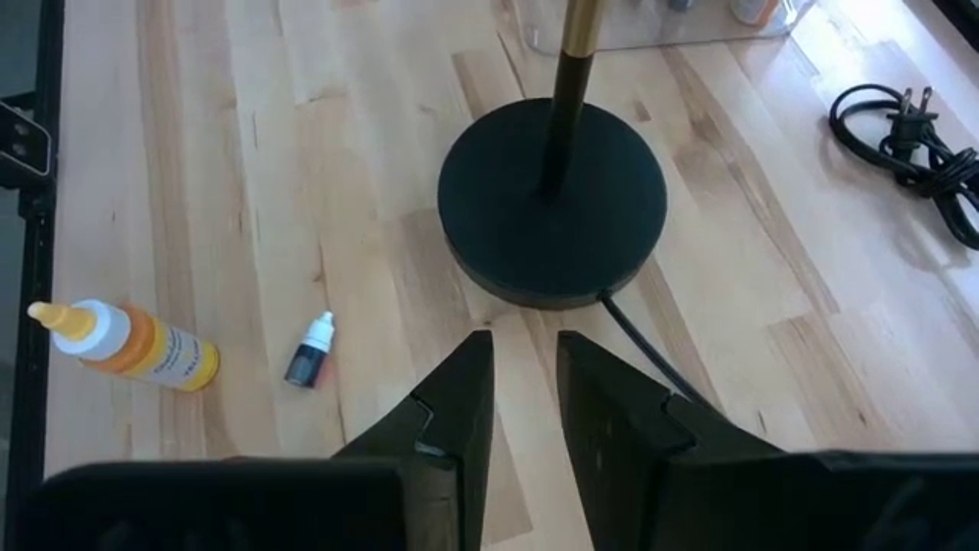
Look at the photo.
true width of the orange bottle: 0.034 m
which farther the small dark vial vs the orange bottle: The small dark vial
